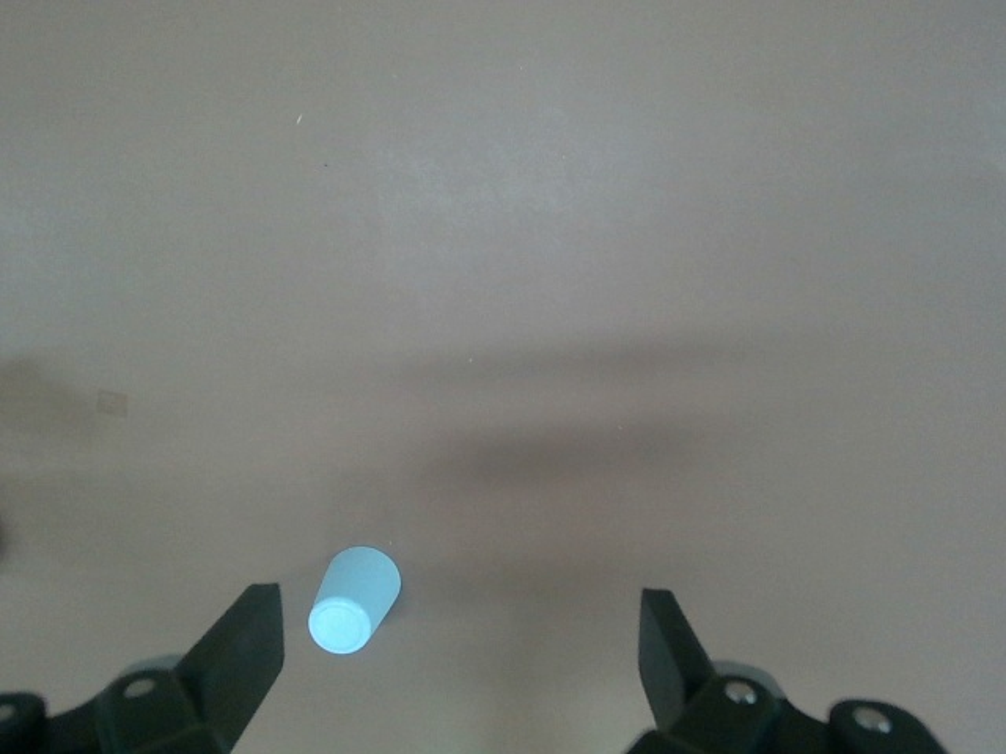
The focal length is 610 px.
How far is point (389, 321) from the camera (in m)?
0.564
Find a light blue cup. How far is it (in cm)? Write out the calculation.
Pixel: (362, 585)
Endpoints: (328, 651), (378, 551)
Size in the image = √((378 - 328)² + (651 - 551)²) = 112 px
Actual size ≈ 10.3 cm
Depth = focal length · actual size / size in the image = 610 · 10.3 / 112 = 56.1 cm
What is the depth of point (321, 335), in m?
0.569
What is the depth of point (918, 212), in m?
0.531
